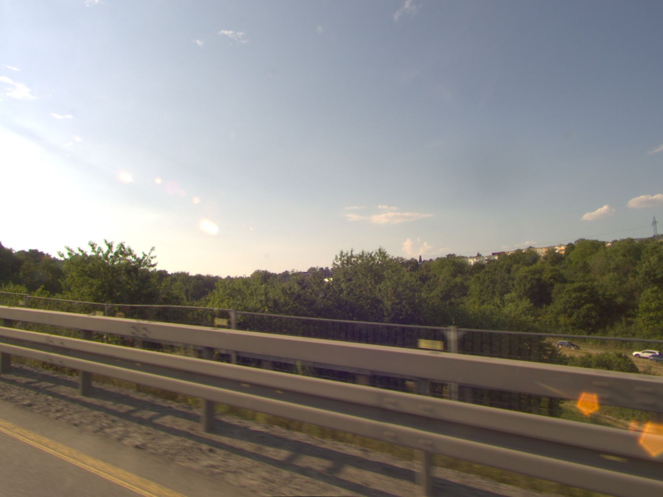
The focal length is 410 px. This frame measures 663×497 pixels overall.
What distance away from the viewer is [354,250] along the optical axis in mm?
34562

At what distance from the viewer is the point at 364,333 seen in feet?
78.1

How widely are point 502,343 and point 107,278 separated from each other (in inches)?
1064

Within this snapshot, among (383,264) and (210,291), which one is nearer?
(210,291)

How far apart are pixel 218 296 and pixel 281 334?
877 centimetres

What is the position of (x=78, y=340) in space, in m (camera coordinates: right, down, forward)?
(-5.11, 1.79, 7.93)

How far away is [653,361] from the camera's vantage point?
76.5m

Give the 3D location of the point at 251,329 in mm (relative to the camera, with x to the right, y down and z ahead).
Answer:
(-4412, 4285, 22146)

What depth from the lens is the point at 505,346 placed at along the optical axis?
30516 mm

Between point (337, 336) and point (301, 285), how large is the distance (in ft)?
11.9

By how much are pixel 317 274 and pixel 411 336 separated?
7.71 m

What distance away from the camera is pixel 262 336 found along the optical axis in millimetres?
20421

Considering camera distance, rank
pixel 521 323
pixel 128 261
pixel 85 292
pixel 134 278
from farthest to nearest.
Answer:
pixel 521 323
pixel 134 278
pixel 128 261
pixel 85 292

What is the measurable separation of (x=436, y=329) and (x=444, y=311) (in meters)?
1.63

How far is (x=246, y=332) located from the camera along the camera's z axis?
66.5 feet

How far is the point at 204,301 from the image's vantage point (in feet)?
78.9

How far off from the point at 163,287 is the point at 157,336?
2517mm

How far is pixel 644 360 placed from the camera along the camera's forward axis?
77738 millimetres

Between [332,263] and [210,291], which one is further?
[332,263]

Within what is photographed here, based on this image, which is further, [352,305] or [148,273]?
[352,305]

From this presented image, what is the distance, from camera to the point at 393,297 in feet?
93.2

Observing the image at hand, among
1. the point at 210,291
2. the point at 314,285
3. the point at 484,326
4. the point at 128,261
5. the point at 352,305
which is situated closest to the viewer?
the point at 128,261

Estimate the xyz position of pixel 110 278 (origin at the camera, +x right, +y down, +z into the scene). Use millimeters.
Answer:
(-10432, 1357, 18599)
